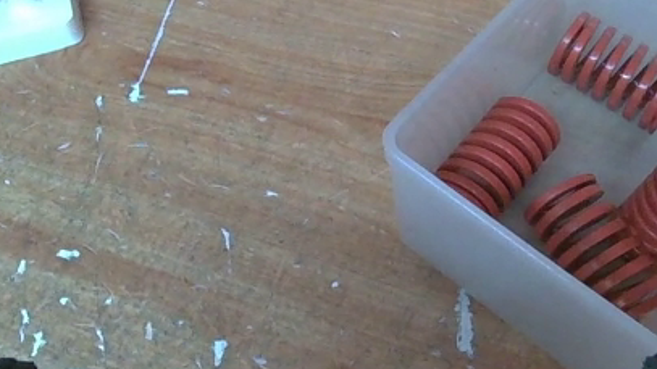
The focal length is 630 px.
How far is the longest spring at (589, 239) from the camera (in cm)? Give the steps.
Actual size ≈ 5.0 cm
Edges: (552, 189), (644, 313)
Apparent size = √((644 - 552)² + (313 - 189)²) = 154 px
Depth = focal length × actual size / apparent size = 630 × 5.0 / 154 = 20.5 cm
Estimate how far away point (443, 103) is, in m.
0.204
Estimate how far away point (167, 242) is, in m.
0.248
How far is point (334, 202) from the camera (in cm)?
25.6
